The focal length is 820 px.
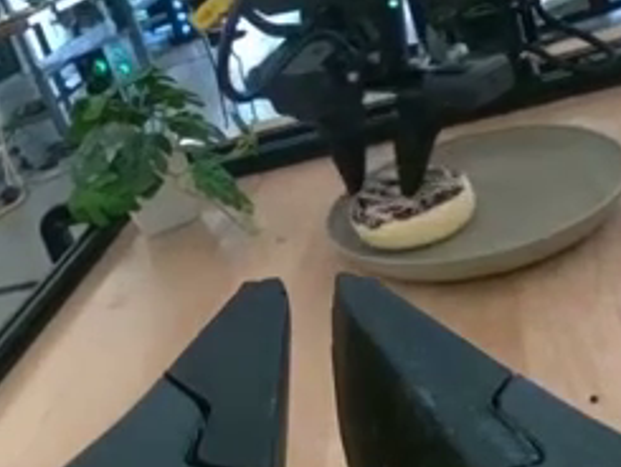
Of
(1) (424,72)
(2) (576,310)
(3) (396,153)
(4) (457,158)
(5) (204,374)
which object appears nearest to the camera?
(5) (204,374)

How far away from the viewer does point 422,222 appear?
1.739 feet

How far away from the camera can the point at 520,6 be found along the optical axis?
0.70m

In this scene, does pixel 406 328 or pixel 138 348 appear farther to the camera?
pixel 138 348

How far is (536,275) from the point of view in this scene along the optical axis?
0.48m

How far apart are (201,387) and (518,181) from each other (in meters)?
0.54

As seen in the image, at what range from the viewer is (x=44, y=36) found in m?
4.22

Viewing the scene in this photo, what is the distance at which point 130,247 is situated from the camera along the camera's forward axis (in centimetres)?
71.9

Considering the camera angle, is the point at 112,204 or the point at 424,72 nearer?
the point at 424,72

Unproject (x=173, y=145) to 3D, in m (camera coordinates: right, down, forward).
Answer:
(-0.117, -0.074, 0.685)

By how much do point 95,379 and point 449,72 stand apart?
293mm

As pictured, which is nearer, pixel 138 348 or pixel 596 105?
pixel 138 348

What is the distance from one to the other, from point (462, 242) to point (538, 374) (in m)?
0.14

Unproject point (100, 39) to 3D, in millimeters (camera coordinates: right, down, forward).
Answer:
(-1137, -1046, 4271)

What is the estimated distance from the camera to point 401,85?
20.11 inches

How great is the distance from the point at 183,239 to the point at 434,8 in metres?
0.29

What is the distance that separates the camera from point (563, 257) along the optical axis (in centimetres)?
49.2

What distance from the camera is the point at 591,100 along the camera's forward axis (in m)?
0.69

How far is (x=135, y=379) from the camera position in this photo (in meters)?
0.52

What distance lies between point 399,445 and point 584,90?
0.68 meters

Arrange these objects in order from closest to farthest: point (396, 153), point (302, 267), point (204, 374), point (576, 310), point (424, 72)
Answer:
point (204, 374) < point (576, 310) < point (424, 72) < point (396, 153) < point (302, 267)

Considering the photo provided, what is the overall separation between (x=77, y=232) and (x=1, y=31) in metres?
3.62

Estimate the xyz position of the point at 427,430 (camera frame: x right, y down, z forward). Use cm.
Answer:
(1.0, 1.6, 7.3)
